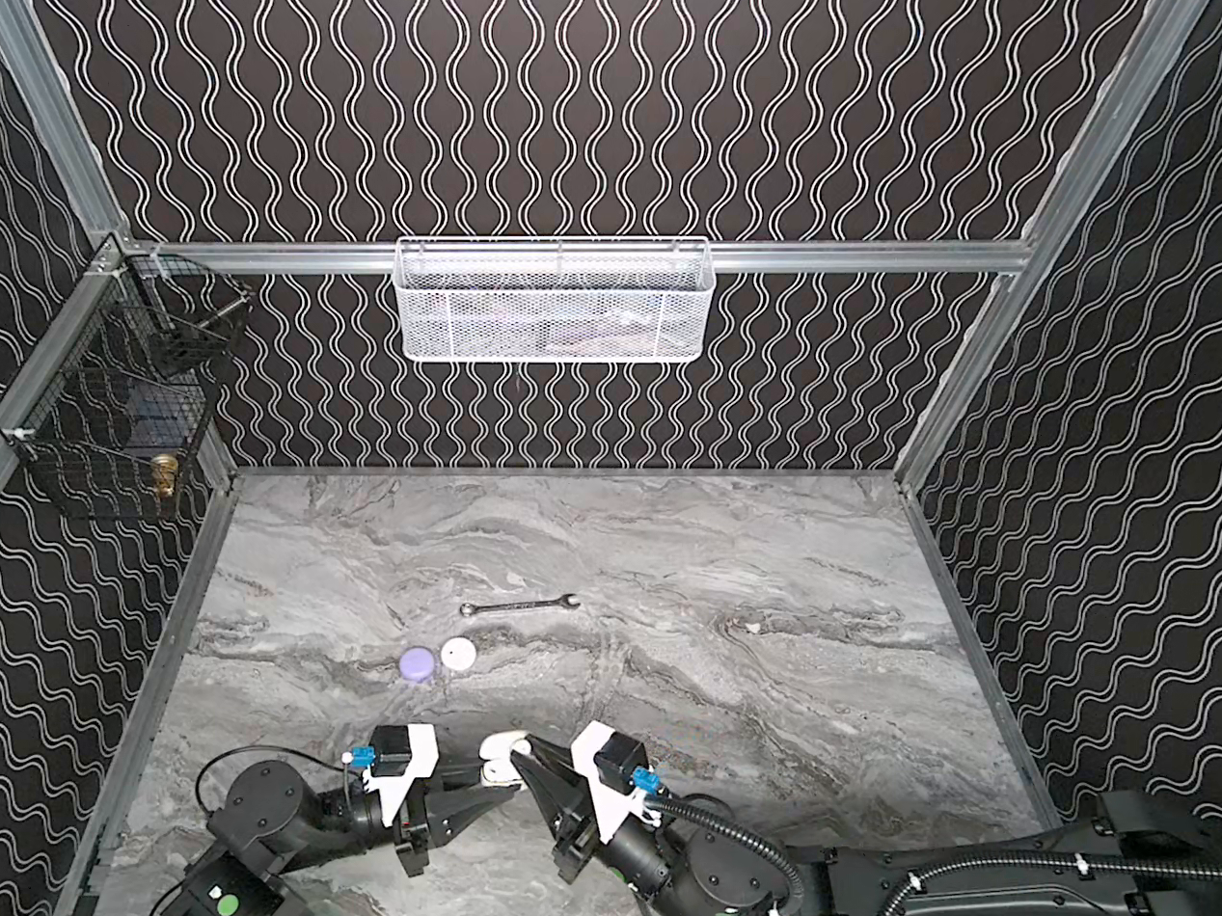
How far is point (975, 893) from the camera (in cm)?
47.6
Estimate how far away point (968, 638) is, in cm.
108.6
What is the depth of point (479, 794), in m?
0.61
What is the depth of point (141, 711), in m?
1.01
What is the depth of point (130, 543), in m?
1.00
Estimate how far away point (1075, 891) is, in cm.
45.3
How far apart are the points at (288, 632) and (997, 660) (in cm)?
102.4
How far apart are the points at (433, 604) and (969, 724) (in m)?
0.75
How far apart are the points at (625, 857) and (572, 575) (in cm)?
58.5
